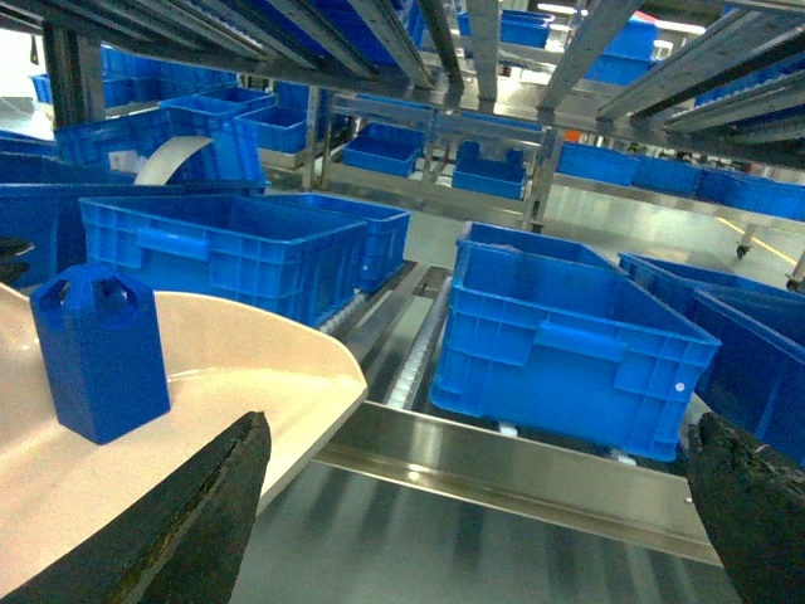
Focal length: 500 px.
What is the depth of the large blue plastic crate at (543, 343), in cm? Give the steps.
True span ≈ 29.4 cm
Endpoints: (448, 321), (696, 379)
Apparent span = √((696 - 448)² + (379 - 321)²) = 255 px
Distance from the camera = focal length × true span / apparent span = 500 × 29.4 / 255 = 57.6 cm
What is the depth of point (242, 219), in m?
1.081
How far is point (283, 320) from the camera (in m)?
0.343
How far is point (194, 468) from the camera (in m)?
0.079
